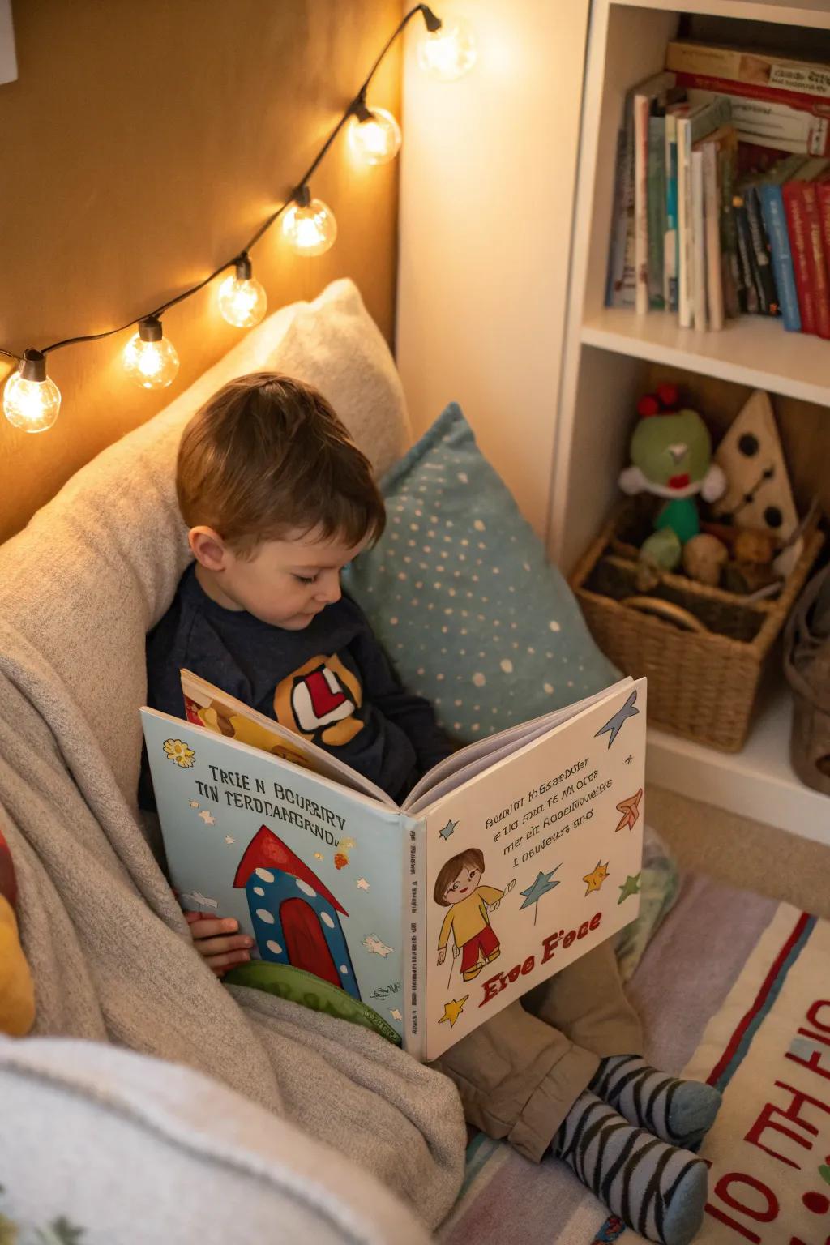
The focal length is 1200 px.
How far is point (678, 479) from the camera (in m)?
1.790
